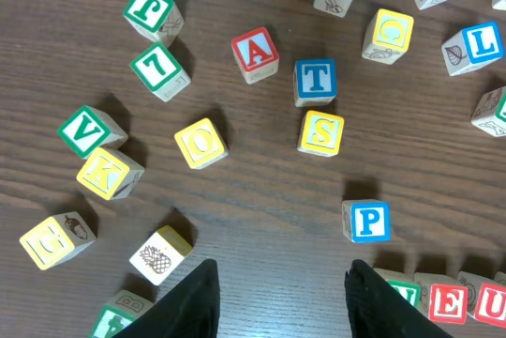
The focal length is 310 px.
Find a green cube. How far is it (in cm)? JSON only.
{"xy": [89, 130], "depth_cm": 22.7}
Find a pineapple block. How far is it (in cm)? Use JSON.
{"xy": [164, 250], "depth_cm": 22.8}
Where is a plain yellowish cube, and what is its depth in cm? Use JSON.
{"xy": [63, 236], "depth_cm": 22.4}
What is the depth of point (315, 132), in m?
0.236
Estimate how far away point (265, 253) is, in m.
0.262
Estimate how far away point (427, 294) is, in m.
0.241
